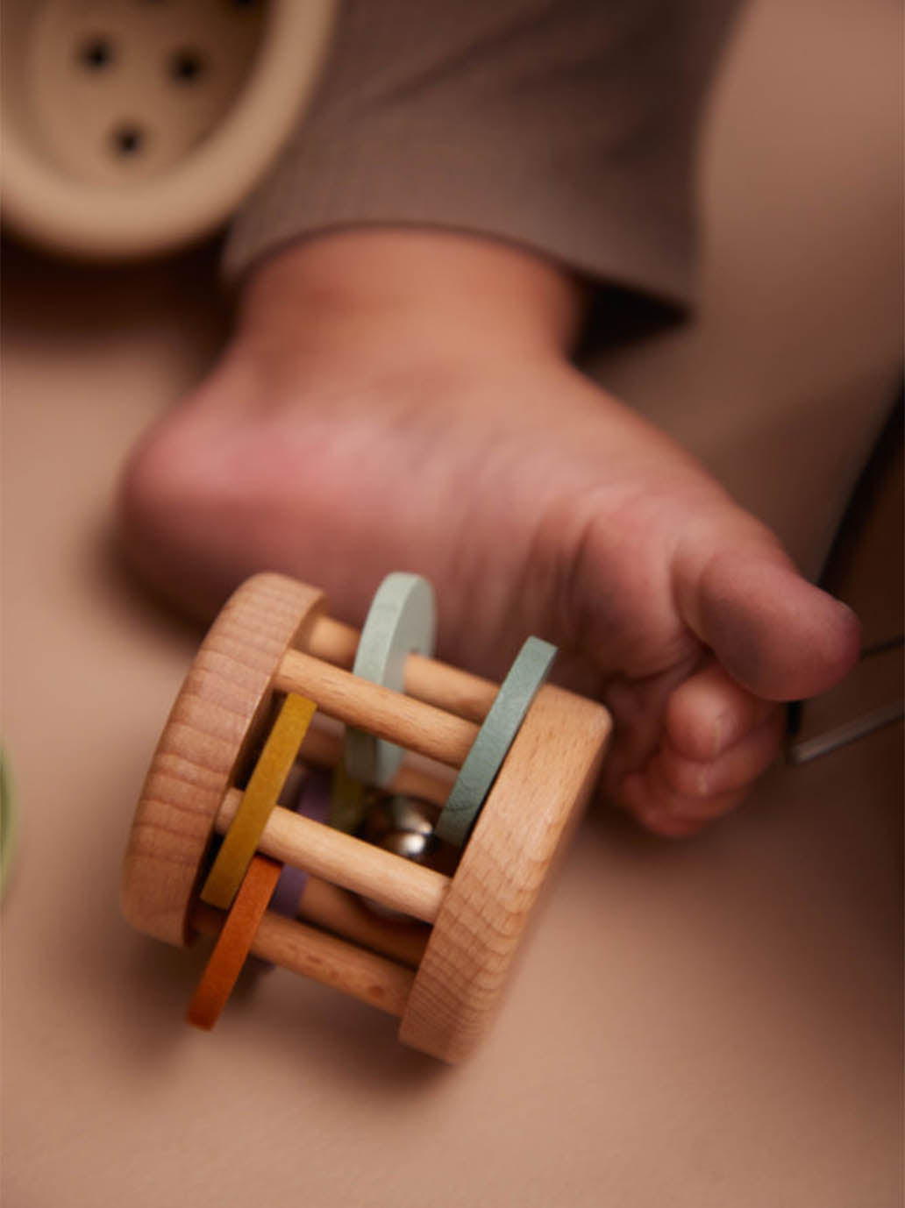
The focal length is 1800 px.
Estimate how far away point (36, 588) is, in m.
0.326
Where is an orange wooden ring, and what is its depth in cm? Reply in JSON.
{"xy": [233, 942], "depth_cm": 25.0}
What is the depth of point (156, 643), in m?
0.320
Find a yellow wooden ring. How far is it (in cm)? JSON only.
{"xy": [259, 801], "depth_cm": 24.5}
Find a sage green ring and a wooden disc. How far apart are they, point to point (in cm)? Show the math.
Sage green ring: at (495, 740), depth ≈ 24.9 cm
Wooden disc: at (208, 748), depth ≈ 24.6 cm
Gap in the image plane ≈ 3.9 cm
Depth gap = 24.9 − 24.6 = 0.3 cm
Total distance = √(gap in the image plane² + depth gap²) = √(3.9² + 0.3²) = 3.9 cm
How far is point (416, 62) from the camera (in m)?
0.331
